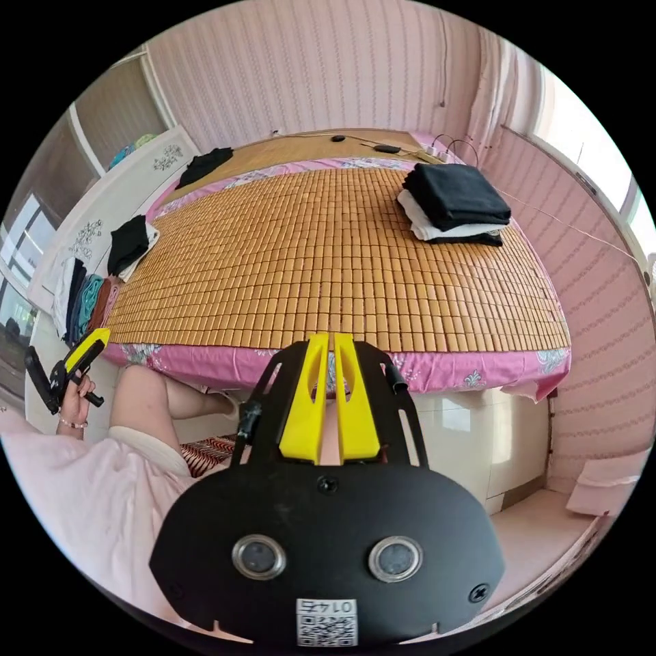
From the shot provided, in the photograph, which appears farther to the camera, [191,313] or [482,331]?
[191,313]

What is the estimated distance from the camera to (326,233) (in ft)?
1.493

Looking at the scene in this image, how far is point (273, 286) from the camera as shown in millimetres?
407

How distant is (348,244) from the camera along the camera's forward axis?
42.8 cm

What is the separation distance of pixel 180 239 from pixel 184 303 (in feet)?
1.220

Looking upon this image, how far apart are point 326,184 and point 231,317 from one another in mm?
575

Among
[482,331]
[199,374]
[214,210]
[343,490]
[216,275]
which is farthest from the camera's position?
[214,210]

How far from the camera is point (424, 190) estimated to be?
35.2 cm

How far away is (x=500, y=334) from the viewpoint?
1.018 feet

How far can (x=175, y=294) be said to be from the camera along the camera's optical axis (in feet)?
1.463

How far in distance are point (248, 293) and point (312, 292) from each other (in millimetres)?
152

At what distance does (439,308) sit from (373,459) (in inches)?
14.55

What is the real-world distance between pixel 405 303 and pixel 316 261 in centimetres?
21.9

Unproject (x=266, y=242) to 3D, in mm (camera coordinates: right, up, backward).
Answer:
(-170, 254, -472)

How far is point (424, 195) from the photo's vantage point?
0.361m

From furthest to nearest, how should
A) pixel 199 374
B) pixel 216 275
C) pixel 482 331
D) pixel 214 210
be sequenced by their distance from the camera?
pixel 214 210 > pixel 216 275 > pixel 199 374 > pixel 482 331

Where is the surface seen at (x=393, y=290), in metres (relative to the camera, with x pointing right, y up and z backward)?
(0.131, 0.090, -0.371)

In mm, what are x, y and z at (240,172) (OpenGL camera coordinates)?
(-483, 889, -756)

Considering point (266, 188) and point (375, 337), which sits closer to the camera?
point (375, 337)

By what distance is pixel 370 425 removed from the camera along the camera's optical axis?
0.213 ft

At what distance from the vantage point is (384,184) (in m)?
0.535

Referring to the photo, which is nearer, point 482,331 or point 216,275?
point 482,331

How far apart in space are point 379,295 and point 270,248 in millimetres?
305
